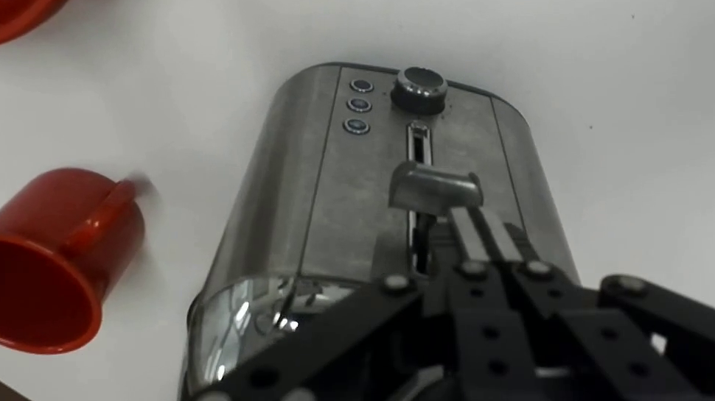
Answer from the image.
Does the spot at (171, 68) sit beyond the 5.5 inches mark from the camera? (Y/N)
Y.

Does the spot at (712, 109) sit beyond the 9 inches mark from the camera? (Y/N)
Y.

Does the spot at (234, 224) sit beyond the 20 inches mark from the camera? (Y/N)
N.

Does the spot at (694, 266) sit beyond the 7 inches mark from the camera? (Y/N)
Y.

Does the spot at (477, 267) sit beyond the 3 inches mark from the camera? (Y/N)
Y.

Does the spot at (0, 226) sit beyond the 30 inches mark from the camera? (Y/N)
N.

